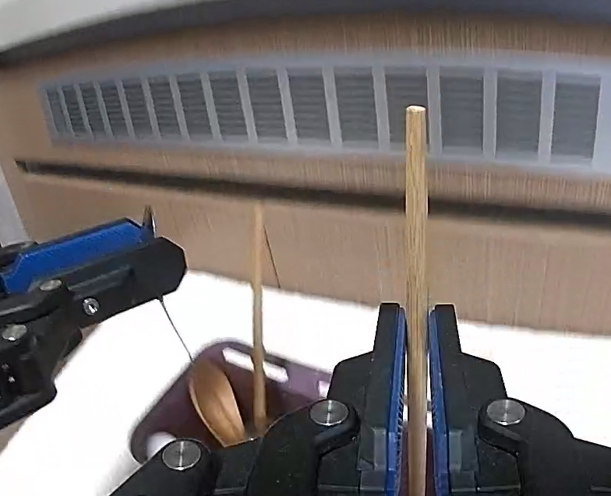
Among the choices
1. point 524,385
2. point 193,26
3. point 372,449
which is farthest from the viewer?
point 193,26

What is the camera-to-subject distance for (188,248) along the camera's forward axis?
1.672 ft

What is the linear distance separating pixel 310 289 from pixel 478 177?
0.205 m

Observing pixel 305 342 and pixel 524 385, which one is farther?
pixel 305 342

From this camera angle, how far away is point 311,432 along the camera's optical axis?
7.9 cm

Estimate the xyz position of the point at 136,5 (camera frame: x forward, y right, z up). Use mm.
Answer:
(333, -145, 184)

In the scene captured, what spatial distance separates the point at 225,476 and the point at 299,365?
0.590 ft

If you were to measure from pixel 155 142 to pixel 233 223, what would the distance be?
0.360 feet

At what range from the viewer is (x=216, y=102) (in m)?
0.381

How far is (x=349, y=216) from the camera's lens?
0.390 m

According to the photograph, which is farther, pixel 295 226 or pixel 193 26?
pixel 295 226

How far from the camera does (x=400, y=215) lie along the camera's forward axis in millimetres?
371

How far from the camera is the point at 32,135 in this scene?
1.803 feet

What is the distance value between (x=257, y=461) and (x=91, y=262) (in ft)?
0.318

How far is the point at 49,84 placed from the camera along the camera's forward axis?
18.77 inches

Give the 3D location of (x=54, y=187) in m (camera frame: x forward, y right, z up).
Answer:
(0.586, -0.346, 0.070)

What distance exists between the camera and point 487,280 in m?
0.363

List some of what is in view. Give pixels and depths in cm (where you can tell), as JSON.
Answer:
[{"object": "wooden spoon", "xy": [217, 401], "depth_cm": 26.3}, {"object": "standing chopstick", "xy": [258, 304]}]
